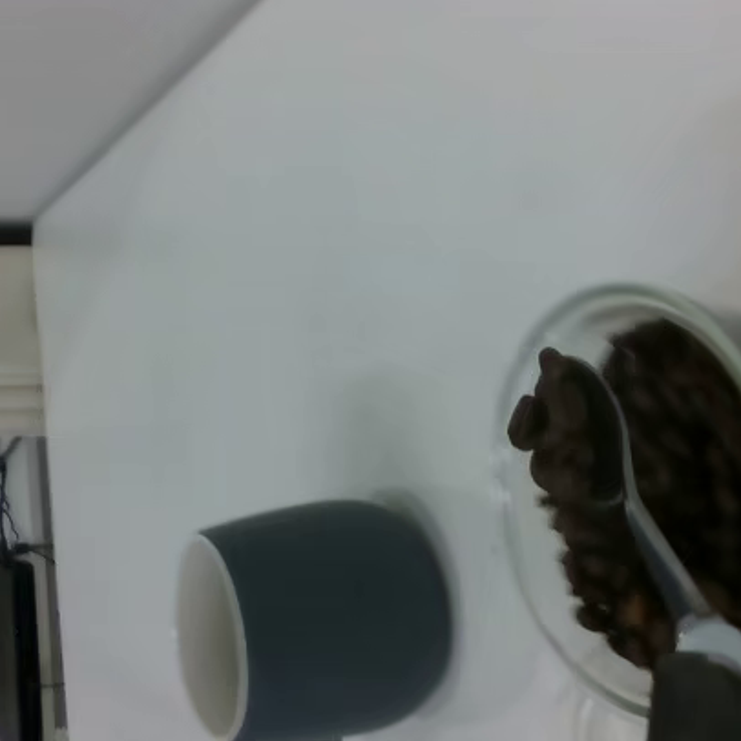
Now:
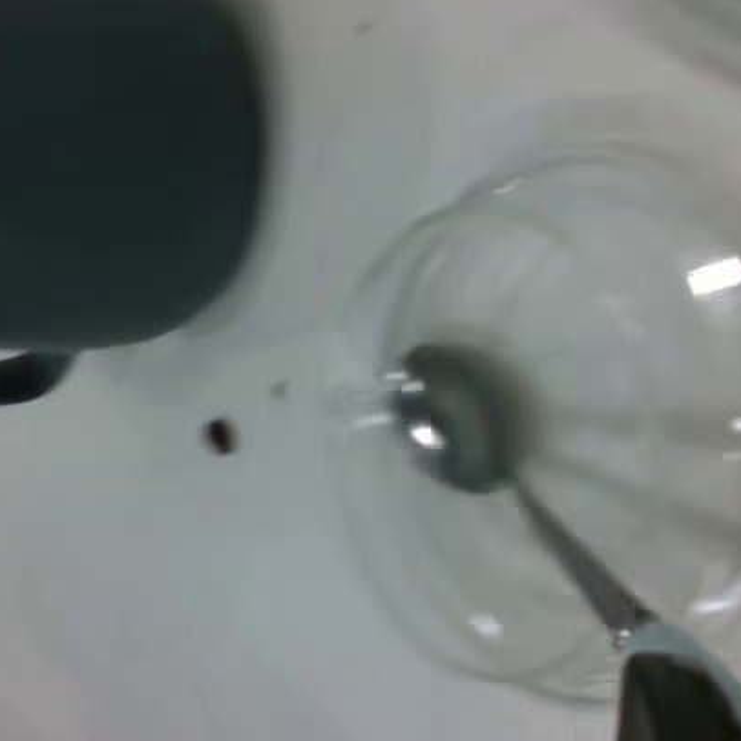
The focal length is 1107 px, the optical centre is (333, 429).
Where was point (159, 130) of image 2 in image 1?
[397, 608]
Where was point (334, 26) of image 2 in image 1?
[488, 541]
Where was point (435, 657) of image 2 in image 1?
out of view
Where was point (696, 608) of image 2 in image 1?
out of view
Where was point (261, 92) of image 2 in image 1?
[451, 572]
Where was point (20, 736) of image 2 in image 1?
out of view
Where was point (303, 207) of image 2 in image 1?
[483, 639]
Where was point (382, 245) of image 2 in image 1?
[531, 664]
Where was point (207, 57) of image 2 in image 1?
[418, 560]
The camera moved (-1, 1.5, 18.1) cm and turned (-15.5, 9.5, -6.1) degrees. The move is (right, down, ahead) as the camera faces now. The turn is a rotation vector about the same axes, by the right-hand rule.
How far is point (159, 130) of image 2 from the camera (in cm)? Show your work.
In image 1: (397, 608)
Lens distortion: small
Corrected for the turn = (397, 608) rotated by (15.5, -9.5, 6.1) degrees = (209, 302)
Disparity in y = 302 - 130 = 172 px
Pixels from centre = 302 - 429 = -127 px
Depth = (focal length * move down - pixels from centre * move ahead) / disparity = (1107 * 1.5 - (-127) * 18.1) / 172 = (1660.5 - (-2298.7)) / 172 = 3959.2 / 172 = 23.0 cm
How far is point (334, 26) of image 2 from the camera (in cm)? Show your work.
In image 1: (488, 541)
Lens distortion: small
Corrected for the turn = (488, 541) rotated by (15.5, -9.5, 6.1) degrees = (307, 246)
Disparity in y = 246 - 26 = 220 px
Pixels from centre = 246 - 429 = -183 px
Depth = (focal length * move down - pixels from centre * move ahead) / disparity = (1107 * 1.5 - (-183) * 18.1) / 220 = (1660.5 - (-3312.3)) / 220 = 4972.8 / 220 = 22.6 cm
